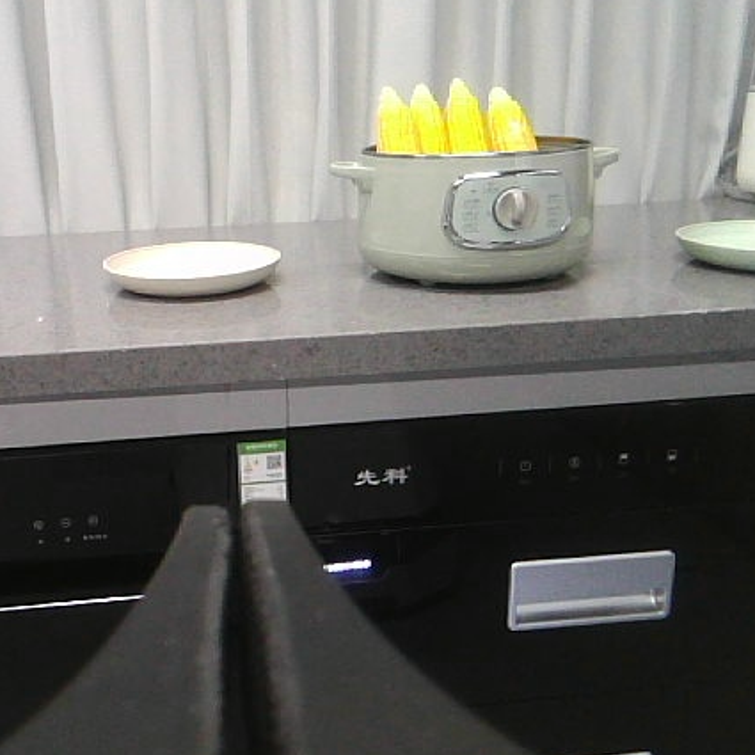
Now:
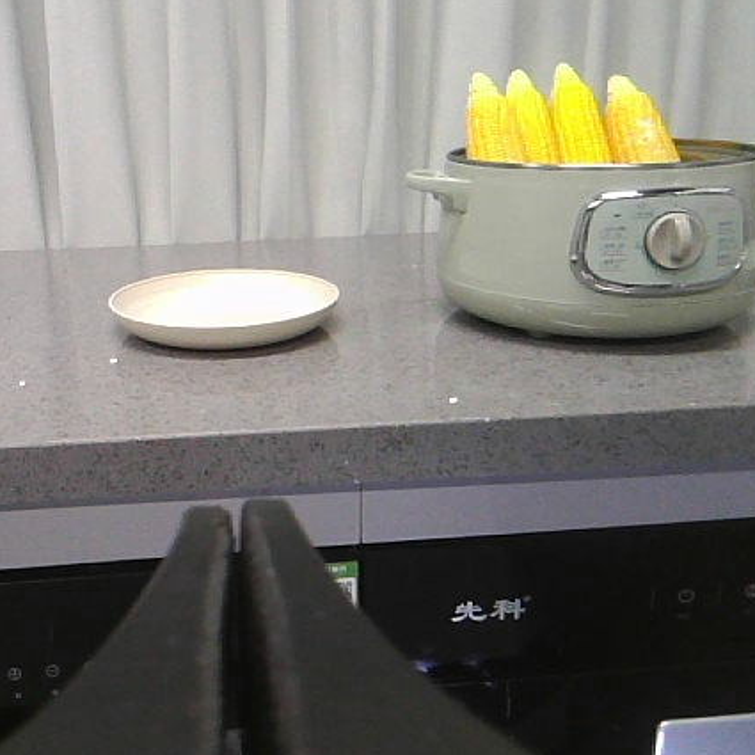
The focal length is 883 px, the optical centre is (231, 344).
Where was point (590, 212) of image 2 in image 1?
[455, 189]
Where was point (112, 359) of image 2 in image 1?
[107, 304]
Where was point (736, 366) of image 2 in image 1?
[560, 300]
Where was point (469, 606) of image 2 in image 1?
[367, 473]
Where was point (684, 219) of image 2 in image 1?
[520, 193]
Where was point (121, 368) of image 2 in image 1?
[114, 309]
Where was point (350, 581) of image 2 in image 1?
[280, 455]
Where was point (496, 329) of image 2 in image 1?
[398, 281]
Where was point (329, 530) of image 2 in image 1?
[265, 418]
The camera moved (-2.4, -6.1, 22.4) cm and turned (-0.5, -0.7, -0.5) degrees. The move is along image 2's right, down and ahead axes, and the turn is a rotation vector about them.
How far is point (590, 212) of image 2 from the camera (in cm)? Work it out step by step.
Same point in image 1: (455, 189)
Lens distortion: small
Without the rotation = (455, 189) rotated by (0.5, 0.7, 0.5) degrees = (468, 183)
Disparity in x = 468 - 590 = -122 px
Pixels from centre = 468 - 231 = 237 px
Depth = (focal length * move right - pixels from centre * move ahead) / disparity = (883 * (-2.4) - 237 * 22.4) / (-122) = (-2119.2 - 5308.8) / (-122) = -7428 / (-122) = 60.9 cm
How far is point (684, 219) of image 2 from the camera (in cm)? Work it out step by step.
Same point in image 1: (520, 193)
Lens distortion: small
Without the rotation = (520, 193) rotated by (0.5, 0.7, 0.5) degrees = (534, 187)
Disparity in x = 534 - 684 = -150 px
Pixels from centre = 534 - 231 = 303 px
Depth = (focal length * move right - pixels from centre * move ahead) / disparity = (883 * (-2.4) - 303 * 22.4) / (-150) = (-2119.2 - 6787.2) / (-150) = -8906.4 / (-150) = 59.4 cm
